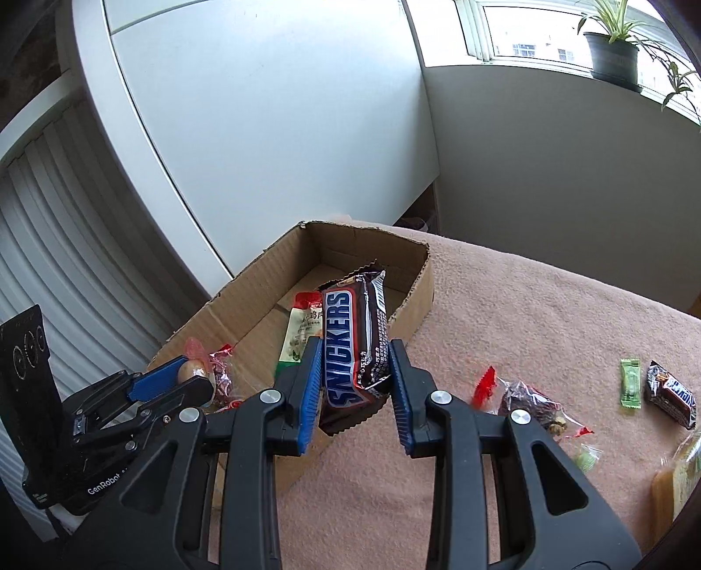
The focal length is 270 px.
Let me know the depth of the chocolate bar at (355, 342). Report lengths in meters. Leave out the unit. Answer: 0.107
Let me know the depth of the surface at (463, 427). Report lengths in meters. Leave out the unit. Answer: 0.063
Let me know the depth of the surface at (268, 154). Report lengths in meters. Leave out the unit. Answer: 0.318
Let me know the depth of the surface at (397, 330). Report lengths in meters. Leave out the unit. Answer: 0.185
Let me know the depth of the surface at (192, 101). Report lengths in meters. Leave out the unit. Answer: 0.214
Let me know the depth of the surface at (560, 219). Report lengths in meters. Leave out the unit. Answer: 0.541
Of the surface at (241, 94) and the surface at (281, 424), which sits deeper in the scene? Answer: surface at (241, 94)
